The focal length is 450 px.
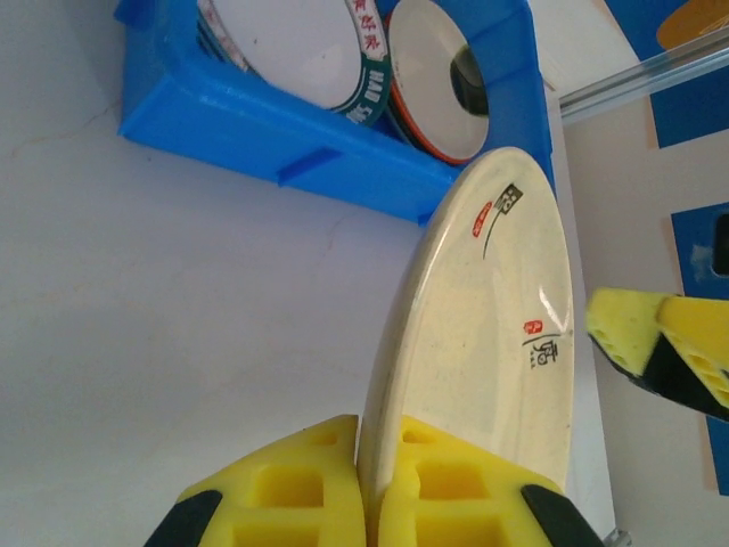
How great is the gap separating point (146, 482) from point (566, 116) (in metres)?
0.852

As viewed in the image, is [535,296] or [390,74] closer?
[535,296]

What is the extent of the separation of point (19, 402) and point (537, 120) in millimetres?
444

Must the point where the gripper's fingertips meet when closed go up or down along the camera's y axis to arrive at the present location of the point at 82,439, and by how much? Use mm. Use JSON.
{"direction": "down", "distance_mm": 41}

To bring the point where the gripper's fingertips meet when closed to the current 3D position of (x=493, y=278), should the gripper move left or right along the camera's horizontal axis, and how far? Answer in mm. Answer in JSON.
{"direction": "right", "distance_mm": 41}

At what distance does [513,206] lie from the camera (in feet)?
0.445

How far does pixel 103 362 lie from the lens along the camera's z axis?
211 mm

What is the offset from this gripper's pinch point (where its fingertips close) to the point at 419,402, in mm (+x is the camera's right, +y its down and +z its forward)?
(13, 0, 28)

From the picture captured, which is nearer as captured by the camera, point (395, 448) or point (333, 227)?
point (395, 448)

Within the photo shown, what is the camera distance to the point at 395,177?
284mm

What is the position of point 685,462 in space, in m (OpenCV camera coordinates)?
(0.472, 0.279, 0.654)

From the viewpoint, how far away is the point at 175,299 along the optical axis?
0.791 feet

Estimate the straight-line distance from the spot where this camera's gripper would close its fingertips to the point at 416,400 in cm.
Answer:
2.8

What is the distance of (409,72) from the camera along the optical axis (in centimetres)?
39.5

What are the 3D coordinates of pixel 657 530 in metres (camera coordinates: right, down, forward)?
(0.440, 0.388, 0.668)

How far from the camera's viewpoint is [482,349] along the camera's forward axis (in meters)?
0.151

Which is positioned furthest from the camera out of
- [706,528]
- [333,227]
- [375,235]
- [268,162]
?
[706,528]

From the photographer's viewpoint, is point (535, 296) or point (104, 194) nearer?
point (535, 296)

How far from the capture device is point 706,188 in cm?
67.4

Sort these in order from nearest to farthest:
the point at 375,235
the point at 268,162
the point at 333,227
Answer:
the point at 268,162 < the point at 333,227 < the point at 375,235

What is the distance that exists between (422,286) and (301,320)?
237 millimetres

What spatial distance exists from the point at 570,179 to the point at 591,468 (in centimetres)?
48.5

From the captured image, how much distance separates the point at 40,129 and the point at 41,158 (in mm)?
15

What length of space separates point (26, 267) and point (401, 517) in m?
0.210

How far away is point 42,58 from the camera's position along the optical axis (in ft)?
0.703

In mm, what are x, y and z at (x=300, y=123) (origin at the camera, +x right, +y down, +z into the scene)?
(-29, -66, 199)

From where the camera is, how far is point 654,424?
26.87 inches
